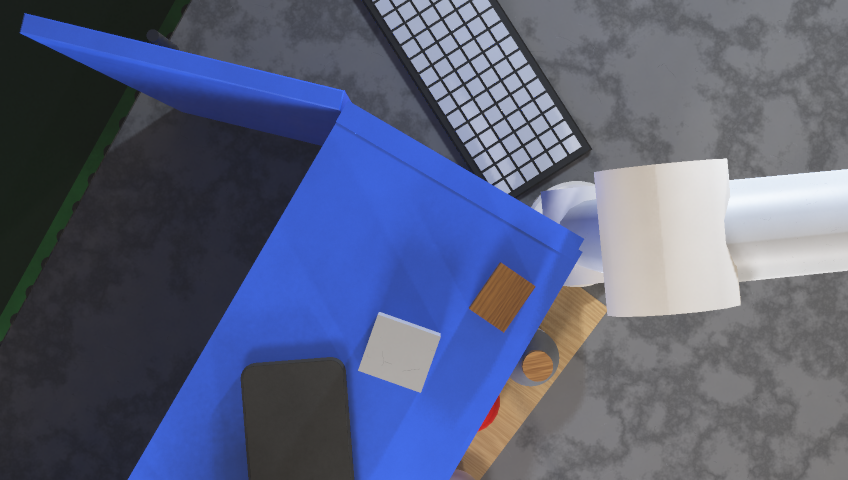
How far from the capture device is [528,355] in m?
1.37

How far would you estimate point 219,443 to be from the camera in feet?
3.13

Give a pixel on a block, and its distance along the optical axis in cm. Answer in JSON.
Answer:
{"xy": [502, 297], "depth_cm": 93.8}

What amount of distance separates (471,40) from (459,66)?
3.3cm

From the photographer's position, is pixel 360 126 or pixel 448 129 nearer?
pixel 360 126

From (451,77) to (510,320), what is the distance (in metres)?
0.69

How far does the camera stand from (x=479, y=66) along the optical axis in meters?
1.58

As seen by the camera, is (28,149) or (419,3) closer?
(419,3)

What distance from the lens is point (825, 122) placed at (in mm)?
1599

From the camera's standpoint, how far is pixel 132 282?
1.60 m

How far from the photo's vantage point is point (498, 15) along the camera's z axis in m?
1.58

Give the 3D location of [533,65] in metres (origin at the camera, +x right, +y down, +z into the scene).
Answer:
(0.125, -0.198, 1.584)

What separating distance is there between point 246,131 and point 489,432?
0.44 m

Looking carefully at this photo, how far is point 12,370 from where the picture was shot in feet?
5.25

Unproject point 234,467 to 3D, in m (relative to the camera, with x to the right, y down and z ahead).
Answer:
(-0.130, 0.156, 0.956)

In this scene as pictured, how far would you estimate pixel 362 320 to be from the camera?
3.133 feet

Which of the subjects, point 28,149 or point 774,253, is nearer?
point 774,253

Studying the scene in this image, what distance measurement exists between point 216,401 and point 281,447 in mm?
55
